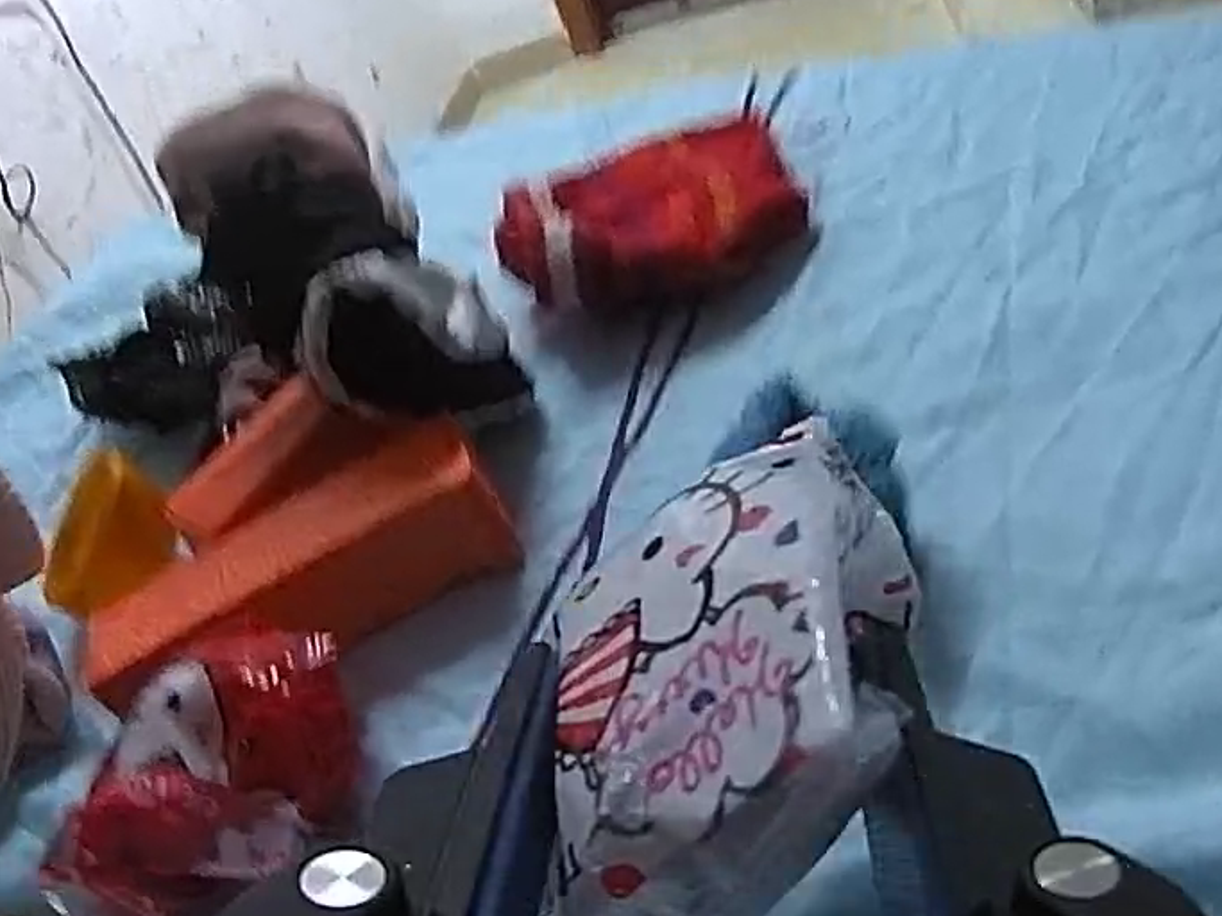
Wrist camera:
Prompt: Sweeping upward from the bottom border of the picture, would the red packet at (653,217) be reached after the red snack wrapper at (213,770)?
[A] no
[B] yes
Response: B

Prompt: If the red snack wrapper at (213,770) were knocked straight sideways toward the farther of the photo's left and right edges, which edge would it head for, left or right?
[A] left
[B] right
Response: B

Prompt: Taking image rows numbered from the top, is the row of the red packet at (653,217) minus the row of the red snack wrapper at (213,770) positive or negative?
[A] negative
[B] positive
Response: A

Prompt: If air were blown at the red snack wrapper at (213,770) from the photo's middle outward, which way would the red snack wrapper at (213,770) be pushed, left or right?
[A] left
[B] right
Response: A

